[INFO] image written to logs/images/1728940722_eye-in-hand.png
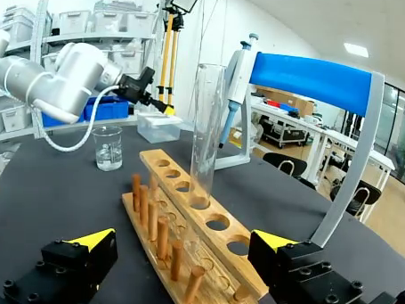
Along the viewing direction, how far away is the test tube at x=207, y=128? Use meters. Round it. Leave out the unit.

0.15

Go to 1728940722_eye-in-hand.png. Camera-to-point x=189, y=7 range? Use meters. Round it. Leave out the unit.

1.41

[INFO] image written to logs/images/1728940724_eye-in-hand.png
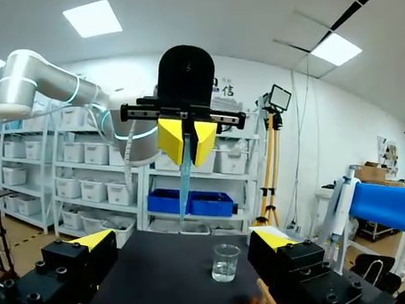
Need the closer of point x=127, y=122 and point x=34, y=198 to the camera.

point x=127, y=122

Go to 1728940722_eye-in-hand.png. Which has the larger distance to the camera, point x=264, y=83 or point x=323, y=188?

point x=323, y=188

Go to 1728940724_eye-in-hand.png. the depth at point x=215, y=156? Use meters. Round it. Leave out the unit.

1.79

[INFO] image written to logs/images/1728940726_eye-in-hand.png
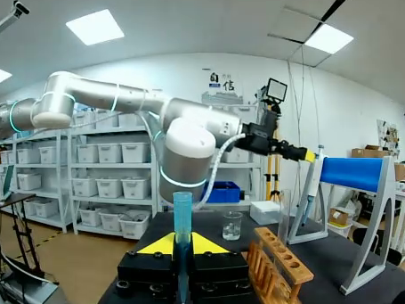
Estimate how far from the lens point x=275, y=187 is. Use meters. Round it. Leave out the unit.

2.14

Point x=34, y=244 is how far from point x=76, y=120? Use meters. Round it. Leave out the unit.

1.68

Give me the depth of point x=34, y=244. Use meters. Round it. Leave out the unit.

1.34

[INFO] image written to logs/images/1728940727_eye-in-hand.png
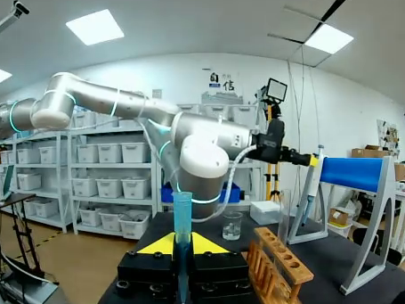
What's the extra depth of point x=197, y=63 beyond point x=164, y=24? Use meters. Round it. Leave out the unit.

0.71

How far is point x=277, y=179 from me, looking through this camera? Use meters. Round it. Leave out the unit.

2.15

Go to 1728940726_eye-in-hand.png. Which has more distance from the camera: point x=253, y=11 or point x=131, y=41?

point x=131, y=41

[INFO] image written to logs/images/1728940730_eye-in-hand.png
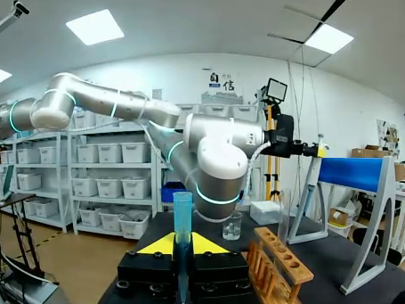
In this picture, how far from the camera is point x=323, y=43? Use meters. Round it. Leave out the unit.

1.93

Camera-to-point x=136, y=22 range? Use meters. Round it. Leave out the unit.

1.78

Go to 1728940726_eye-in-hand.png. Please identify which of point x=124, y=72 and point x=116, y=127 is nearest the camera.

point x=116, y=127

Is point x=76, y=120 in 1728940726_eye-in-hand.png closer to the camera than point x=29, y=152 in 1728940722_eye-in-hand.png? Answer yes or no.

No.

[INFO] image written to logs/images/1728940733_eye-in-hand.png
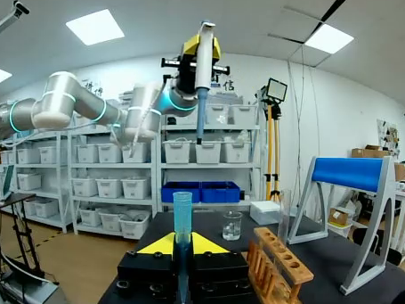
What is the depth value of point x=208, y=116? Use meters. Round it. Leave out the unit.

2.07

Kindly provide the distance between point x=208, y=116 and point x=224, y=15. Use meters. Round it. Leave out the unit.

1.26

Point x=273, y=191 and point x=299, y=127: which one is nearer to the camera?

point x=273, y=191

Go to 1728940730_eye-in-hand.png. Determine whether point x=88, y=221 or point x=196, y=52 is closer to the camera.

point x=88, y=221

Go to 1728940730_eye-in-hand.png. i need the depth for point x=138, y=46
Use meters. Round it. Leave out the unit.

2.31

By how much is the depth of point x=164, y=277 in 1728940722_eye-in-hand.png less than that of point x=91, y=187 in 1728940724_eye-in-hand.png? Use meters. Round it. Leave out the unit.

1.58

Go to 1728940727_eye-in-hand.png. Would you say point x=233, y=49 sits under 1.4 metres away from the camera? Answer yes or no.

No.

